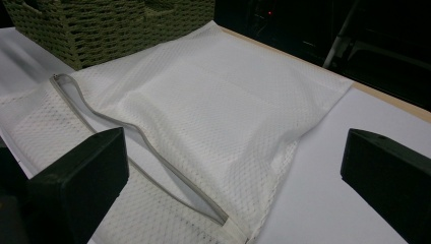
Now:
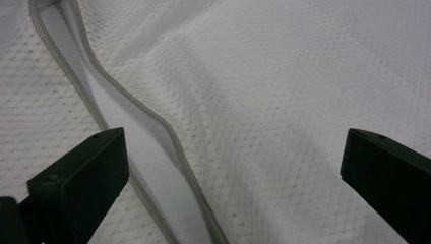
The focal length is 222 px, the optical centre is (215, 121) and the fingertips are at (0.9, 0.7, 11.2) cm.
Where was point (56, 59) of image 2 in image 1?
[69, 106]
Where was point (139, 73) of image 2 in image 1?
[116, 111]
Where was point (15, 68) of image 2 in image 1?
[47, 112]
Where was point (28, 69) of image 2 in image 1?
[54, 112]
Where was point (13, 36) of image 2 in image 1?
[45, 97]
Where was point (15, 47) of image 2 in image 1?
[47, 102]
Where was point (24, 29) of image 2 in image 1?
[52, 94]
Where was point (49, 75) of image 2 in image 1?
[65, 114]
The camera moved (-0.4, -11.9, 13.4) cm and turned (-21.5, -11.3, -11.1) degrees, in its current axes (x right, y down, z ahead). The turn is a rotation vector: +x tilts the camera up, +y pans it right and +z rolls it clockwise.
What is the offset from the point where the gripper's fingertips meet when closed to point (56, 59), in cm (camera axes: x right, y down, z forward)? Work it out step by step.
In image 1: (69, 106)
Lens distortion: small
Without the rotation = (69, 106) rotated by (21.5, 11.3, 11.1) degrees = (126, -3)
Parallax in x = 126 - 56 = 70 px
Pixels from centre = 126 - 215 = -89 px
Depth = (focal length × move right - pixels from centre × move ahead) / parallax = (222 × (-0.4) - (-89) × 13.4) / 70 = (-88.8 - (-1192.6)) / 70 = 1103.8 / 70 = 15.8 cm
Right of the camera ≈ -11.5 cm
Down from the camera ≈ -4.5 cm
From the fingertips = (right, down, depth) - fingertips = (-11.5, -4.5, 15.8) - (0.9, 0.7, 11.2) = (-12.4, -5.2, 4.6) cm
If I closed now, would that point be between the fingertips? no
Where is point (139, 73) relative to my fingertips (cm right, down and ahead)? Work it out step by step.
In image 1: (116, 111)
Lens distortion: small
Without the rotation = (116, 111) rotated by (21.5, 11.3, 11.1) degrees = (170, 10)
Parallax in y = 10 - 73 = -63 px
Pixels from centre = 10 - 121 = -111 px
Depth = (focal length × move down - pixels from centre × move ahead) / parallax = (222 × (-11.9) - (-111) × 13.4) / (-63) = (-2641.8 - (-1487.4)) / (-63) = -1154.4 / (-63) = 18.3 cm
Right of the camera = (x - centre x) × depth / focal length = (139 - 215) × 18.3 / 222 = -6.3 cm
Down from the camera = (y - centre y) × depth / focal length = (73 - 121) × 18.3 / 222 = -4.0 cm
From the fingertips = (right, down, depth) - fingertips = (-6.3, -4.0, 18.3) - (0.9, 0.7, 11.2) = (-7.2, -4.7, 7.1) cm
If I closed now, would that point be between the fingertips? no
